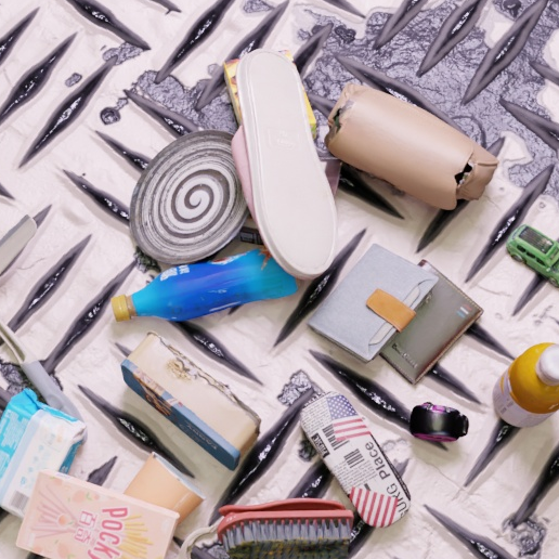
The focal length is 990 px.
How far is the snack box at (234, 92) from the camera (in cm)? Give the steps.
Edge pixels: (223, 63), (315, 138)
Physical size ≈ 14.6 cm
Size in pixels = √((315 − 223)² + (138 − 63)²) = 119 px
Depth = focal length × physical size ÷ size in pixels = 990 × 14.6 ÷ 119 = 121.5 cm
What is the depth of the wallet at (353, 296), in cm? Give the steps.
Edge pixels: (407, 260), (337, 343)
Physical size ≈ 12.6 cm
Size in pixels = √((407 − 337)² + (343 − 260)²) = 109 px
Depth = focal length × physical size ÷ size in pixels = 990 × 12.6 ÷ 109 = 114.4 cm
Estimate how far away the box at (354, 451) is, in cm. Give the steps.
Edge pixels: (316, 398), (396, 521)
Physical size ≈ 16.4 cm
Size in pixels = √((396 − 316)² + (521 − 398)²) = 147 px
Depth = focal length × physical size ÷ size in pixels = 990 × 16.4 ÷ 147 = 110.4 cm
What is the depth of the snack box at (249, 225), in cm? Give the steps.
Edge pixels: (239, 242), (342, 165)
Physical size ≈ 15.5 cm
Size in pixels = √((342 − 239)² + (242 − 165)²) = 129 px
Depth = focal length × physical size ÷ size in pixels = 990 × 15.5 ÷ 129 = 119.0 cm
